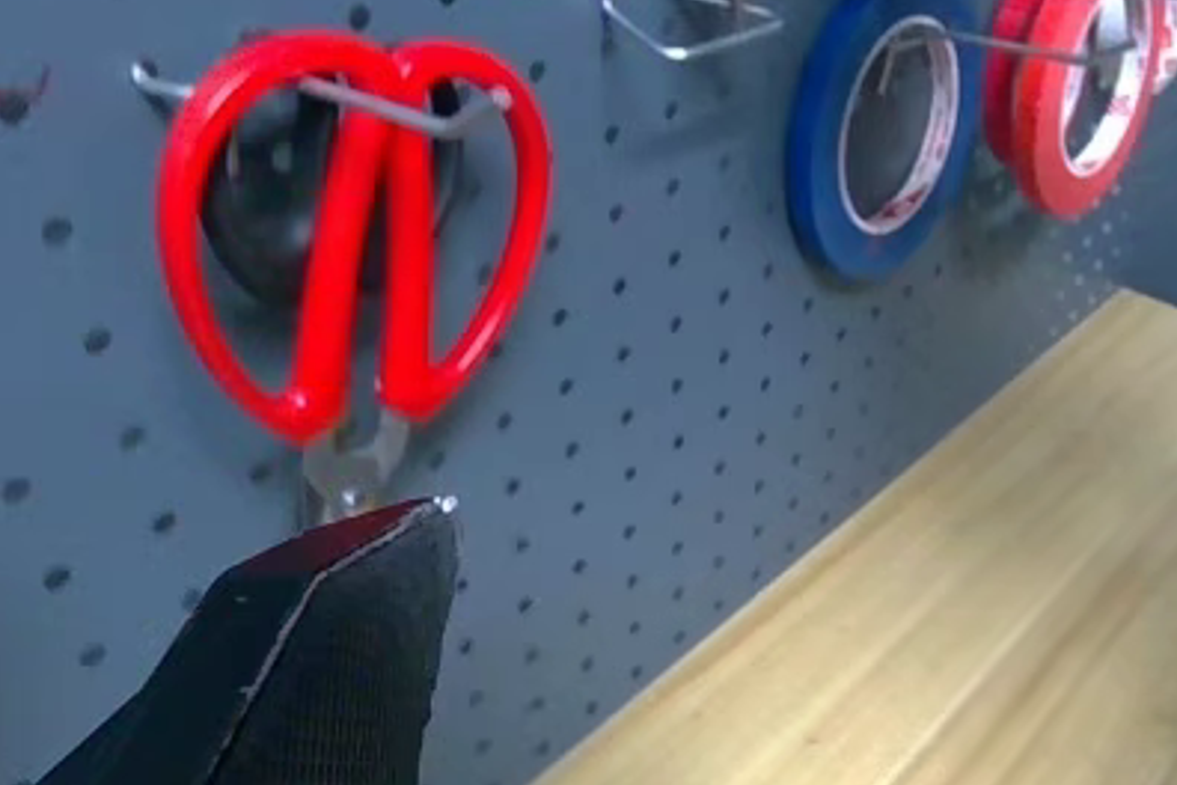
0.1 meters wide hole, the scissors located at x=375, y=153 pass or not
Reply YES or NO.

YES.

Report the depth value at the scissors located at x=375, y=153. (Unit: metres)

0.221

